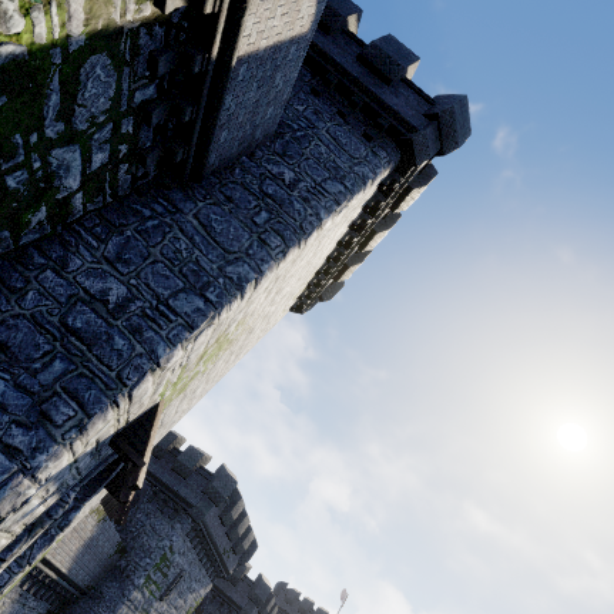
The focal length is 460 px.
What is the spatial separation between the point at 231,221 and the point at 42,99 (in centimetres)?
433

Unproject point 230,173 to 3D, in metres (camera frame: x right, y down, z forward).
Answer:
(-1.73, -3.06, 10.13)

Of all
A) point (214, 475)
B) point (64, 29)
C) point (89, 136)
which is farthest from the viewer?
point (214, 475)

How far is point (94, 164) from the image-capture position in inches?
291

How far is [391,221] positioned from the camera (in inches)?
701

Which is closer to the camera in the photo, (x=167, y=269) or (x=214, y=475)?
(x=167, y=269)

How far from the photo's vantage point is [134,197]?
29.3ft

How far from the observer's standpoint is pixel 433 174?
15963mm

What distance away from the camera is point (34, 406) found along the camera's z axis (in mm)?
6748

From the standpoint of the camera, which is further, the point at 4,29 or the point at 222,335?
the point at 222,335

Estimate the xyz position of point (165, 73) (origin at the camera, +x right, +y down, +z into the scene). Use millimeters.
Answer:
(-2243, -3749, 7049)

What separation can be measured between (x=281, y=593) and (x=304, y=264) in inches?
2816

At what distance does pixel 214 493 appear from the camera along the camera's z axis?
29796mm

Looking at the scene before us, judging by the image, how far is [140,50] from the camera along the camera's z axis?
6.27 meters

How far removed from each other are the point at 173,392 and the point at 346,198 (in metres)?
6.23

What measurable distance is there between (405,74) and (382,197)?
3954mm

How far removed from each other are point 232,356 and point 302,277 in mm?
3607

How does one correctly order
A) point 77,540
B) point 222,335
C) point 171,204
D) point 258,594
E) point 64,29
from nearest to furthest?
point 64,29 → point 171,204 → point 222,335 → point 77,540 → point 258,594

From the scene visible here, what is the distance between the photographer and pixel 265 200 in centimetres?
1014

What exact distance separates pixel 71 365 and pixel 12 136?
11.1 feet

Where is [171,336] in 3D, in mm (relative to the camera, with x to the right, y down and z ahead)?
(-2322, 473, 7987)

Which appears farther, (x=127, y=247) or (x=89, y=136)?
(x=127, y=247)

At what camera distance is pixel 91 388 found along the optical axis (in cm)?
713
